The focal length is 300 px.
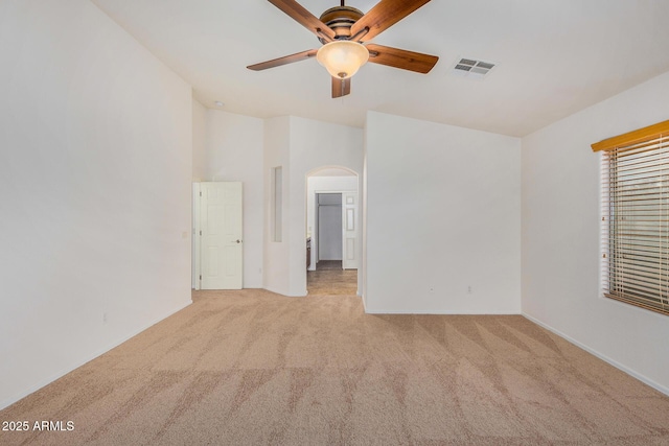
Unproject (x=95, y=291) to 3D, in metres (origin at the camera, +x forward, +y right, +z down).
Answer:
(2.85, -2.29, 0.66)

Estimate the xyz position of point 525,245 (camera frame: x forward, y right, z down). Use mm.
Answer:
(4094, 2632, 317)

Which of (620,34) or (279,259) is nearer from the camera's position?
(620,34)

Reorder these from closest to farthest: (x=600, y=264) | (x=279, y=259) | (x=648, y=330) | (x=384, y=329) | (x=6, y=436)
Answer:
(x=6, y=436)
(x=648, y=330)
(x=600, y=264)
(x=384, y=329)
(x=279, y=259)

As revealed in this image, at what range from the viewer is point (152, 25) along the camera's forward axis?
295 centimetres

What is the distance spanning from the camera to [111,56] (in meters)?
3.01

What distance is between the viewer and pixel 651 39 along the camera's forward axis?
6.43 ft

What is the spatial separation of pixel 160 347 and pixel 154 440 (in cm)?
148

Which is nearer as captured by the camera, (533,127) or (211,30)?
(211,30)

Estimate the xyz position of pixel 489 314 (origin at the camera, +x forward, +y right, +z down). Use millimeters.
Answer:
(4203, 2199, 1303)

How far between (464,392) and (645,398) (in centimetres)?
132

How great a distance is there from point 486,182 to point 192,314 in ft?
14.8

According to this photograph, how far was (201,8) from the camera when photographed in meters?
2.52

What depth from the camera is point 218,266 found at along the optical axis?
557 cm

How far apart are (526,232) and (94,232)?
5.08 m

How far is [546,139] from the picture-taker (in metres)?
3.64

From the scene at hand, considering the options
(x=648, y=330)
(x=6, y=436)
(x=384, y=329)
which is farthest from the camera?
(x=384, y=329)

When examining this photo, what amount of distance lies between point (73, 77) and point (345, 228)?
587 cm

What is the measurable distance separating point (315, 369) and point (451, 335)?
5.65 feet

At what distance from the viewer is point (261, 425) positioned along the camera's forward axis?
1.92 meters

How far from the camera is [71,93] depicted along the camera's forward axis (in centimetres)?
260

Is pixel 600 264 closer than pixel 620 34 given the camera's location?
No

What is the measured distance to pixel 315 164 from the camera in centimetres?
520
